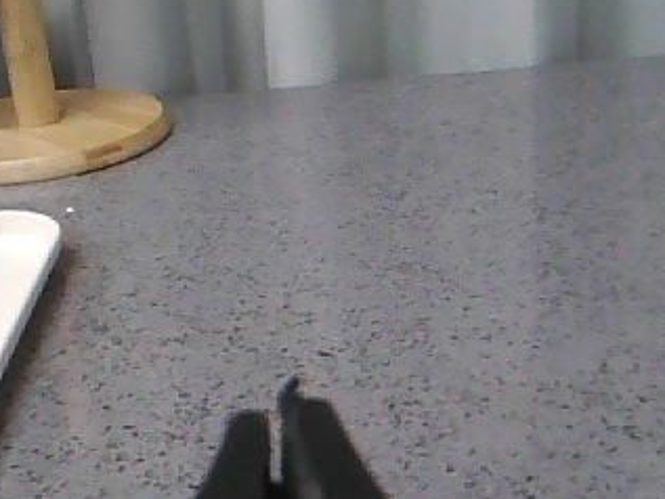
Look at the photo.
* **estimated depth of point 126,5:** 65 centimetres
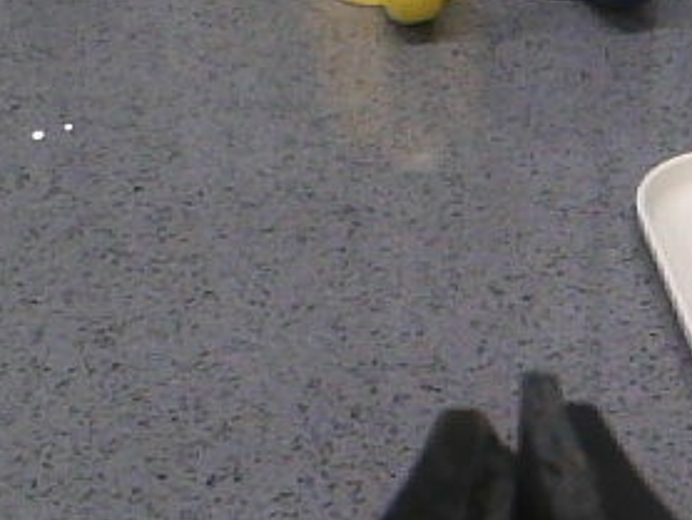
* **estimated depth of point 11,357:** 39 centimetres
